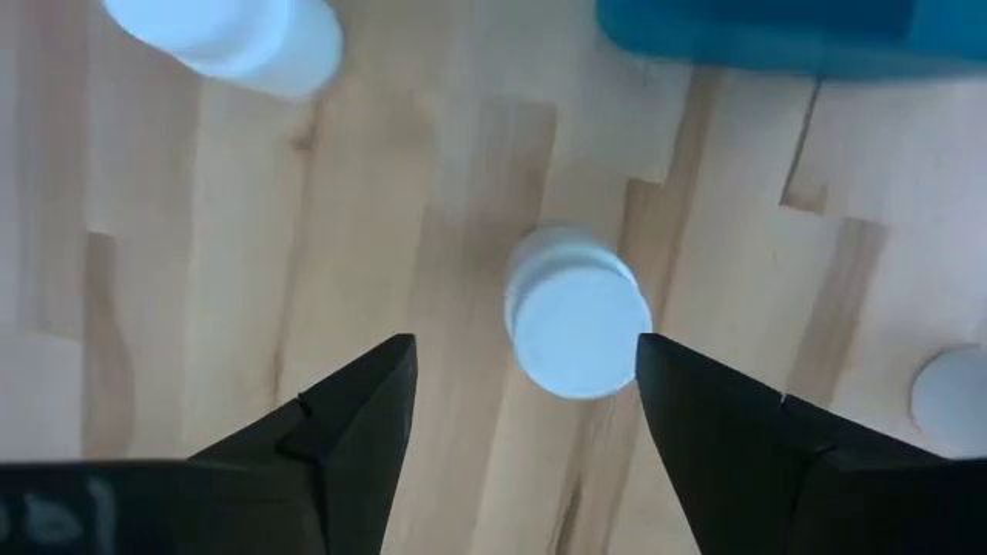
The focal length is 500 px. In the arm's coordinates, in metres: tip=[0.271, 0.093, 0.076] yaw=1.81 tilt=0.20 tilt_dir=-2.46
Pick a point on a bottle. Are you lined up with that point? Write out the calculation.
Bottle: at (574, 315)
Where the gripper would land: (538, 336)
Error right in the picture ≈ 0.009 m
Error up in the picture ≈ 0.005 m
Picture right, in the arm's axes = (cos(yaw), sin(yaw)) = (cos(1.81), sin(1.81)) = (-0.237, 0.972)
Picture up, in the arm's axes = (-sin(yaw), cos(yaw)) = (-0.972, -0.237)
Move = error right · picture right + error up · picture up = 0.009 · (-0.237, 0.972) + 0.005 · (-0.972, -0.237) = (-0.007, 0.008) m
Target = tip + move = (0.271, 0.093) + (-0.007, 0.008) = (0.264, 0.101) m
Length of the move = √((-0.007)² + 0.008²) = 0.011 m
Lined up (within 0.02 m)? 0.011 < 0.02, so yes
